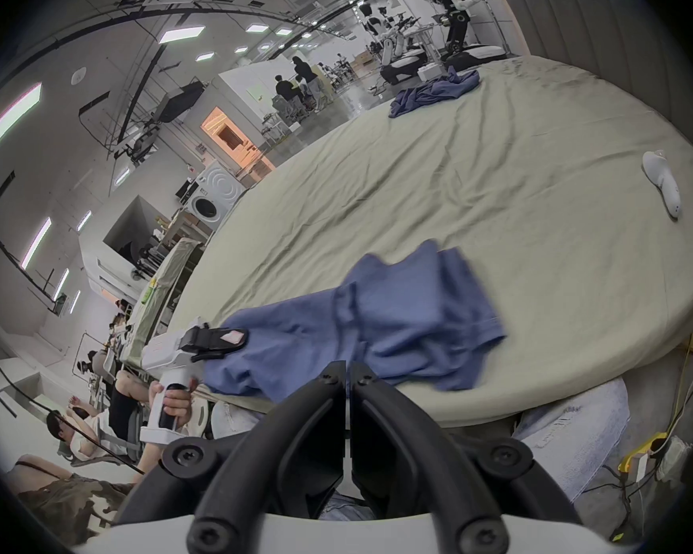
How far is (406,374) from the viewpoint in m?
0.21

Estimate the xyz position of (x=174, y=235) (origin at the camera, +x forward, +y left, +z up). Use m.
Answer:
(3.081, 2.911, 0.688)

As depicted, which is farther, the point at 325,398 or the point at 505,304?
the point at 505,304

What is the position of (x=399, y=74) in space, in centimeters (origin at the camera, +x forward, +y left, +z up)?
(265.9, -87.0, 330.3)

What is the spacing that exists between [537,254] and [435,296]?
139 millimetres

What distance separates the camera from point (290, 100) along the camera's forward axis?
4.85 meters

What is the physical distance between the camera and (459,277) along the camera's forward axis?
219 millimetres

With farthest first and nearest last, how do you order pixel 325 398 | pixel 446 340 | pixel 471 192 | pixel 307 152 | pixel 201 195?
pixel 201 195
pixel 307 152
pixel 471 192
pixel 446 340
pixel 325 398

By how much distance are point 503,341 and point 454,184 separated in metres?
0.26

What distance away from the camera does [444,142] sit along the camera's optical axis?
403mm

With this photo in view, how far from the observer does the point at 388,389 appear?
8.0cm

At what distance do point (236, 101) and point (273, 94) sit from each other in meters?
1.16

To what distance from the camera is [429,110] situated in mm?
541

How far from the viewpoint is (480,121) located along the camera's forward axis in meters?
0.38

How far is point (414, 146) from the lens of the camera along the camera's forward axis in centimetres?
45.5

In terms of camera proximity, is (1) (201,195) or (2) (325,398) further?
(1) (201,195)

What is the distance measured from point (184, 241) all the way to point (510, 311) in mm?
2197

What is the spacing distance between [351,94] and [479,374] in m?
5.94

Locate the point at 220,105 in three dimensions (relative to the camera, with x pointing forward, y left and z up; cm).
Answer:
(491.7, 391.2, 527.3)

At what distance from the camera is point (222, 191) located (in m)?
2.62

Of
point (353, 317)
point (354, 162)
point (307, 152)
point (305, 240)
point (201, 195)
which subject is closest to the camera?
point (353, 317)

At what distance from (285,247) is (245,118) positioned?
24.399ft

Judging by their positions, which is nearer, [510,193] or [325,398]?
[325,398]
